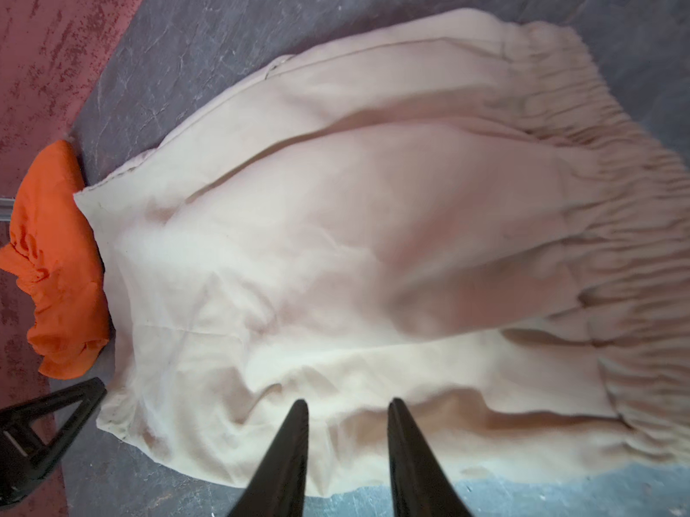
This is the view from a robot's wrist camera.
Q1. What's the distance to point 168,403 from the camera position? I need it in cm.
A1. 26.9 cm

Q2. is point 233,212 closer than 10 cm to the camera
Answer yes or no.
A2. No

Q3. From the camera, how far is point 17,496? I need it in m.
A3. 0.245 m

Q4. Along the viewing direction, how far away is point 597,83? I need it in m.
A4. 0.129 m

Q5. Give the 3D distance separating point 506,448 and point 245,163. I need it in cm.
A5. 22.4 cm

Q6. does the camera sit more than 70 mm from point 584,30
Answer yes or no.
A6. Yes

